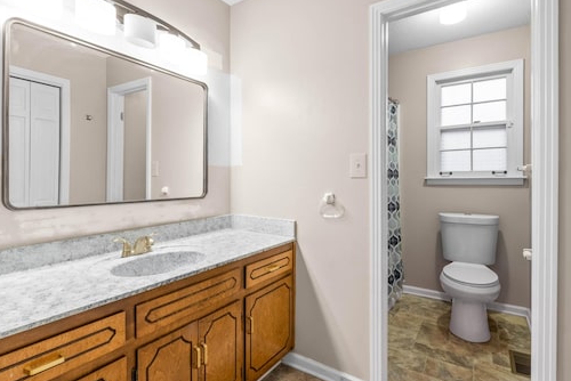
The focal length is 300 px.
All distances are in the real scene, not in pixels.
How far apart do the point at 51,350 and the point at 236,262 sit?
29.0 inches

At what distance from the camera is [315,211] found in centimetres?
181

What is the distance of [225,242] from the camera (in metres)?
1.73

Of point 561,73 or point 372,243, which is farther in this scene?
point 372,243

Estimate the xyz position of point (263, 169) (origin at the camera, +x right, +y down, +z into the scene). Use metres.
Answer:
(-0.15, -0.14, 1.99)

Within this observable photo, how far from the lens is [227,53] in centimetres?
210

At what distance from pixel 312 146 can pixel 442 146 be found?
165 cm

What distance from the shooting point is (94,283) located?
1.07 meters

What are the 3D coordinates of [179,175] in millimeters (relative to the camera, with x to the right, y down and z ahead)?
(-643, -97, 1833)

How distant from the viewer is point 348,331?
173cm

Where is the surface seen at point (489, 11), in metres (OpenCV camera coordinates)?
(1.47, -1.30, 2.17)

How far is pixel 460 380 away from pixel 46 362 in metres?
1.97

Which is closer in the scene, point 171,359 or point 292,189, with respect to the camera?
point 171,359

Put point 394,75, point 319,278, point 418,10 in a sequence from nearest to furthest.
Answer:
point 418,10
point 319,278
point 394,75

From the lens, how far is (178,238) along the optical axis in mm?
1795

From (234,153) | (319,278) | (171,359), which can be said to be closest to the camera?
(171,359)

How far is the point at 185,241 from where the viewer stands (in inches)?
69.5

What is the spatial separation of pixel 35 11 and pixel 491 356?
9.99ft

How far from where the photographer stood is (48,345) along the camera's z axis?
0.84m

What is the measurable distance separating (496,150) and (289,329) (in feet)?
7.33

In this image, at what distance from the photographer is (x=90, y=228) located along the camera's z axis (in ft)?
4.68

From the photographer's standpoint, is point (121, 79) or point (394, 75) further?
point (394, 75)

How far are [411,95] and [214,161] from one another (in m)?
2.00
